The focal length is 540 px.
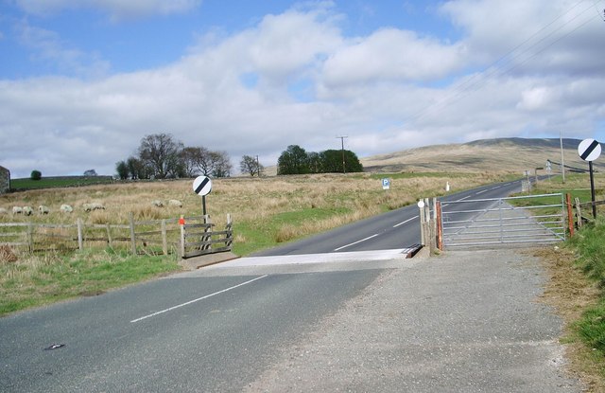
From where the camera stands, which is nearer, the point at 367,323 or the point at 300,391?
the point at 300,391

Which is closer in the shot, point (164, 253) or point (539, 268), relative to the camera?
point (539, 268)

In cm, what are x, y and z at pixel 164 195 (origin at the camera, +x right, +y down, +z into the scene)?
(-1424, -10, 5594)

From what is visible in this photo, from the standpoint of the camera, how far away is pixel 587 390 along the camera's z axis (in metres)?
5.33

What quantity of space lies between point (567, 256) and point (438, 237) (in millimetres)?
4339

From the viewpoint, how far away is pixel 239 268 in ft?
55.4

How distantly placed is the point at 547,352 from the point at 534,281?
493 centimetres

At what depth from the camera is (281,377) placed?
6.18 metres

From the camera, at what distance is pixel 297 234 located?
28484mm

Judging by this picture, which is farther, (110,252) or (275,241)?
(275,241)

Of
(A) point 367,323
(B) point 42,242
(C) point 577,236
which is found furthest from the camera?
(B) point 42,242

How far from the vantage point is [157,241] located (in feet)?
67.7

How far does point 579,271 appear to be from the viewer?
11602 millimetres

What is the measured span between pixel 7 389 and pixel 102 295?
6.92 metres

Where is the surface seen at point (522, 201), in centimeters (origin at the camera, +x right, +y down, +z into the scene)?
(1461, 31, 3616)

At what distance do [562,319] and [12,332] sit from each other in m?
8.81

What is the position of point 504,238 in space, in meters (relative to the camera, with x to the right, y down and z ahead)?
(6.61, 1.36, 17.83)

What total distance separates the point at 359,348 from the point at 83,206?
40.0 meters

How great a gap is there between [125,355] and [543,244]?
1371 cm

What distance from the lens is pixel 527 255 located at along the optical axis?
15109 millimetres

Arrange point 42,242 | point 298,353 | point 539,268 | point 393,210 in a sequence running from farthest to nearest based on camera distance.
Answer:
point 393,210 > point 42,242 > point 539,268 > point 298,353

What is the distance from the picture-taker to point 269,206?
42.9 metres

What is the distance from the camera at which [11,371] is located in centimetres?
684
